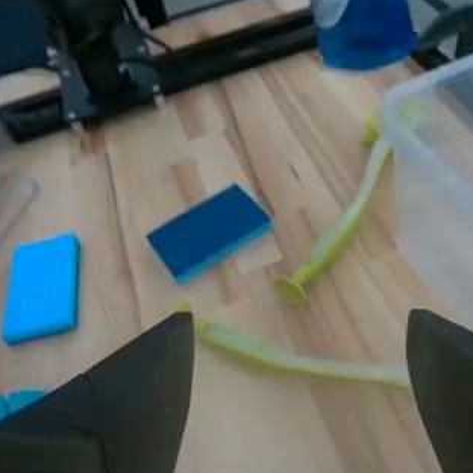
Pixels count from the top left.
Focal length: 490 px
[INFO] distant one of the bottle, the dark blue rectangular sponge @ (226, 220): The dark blue rectangular sponge.
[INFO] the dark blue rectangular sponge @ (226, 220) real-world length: 4.1in.
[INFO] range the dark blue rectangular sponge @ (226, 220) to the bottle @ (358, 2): 9.7in.
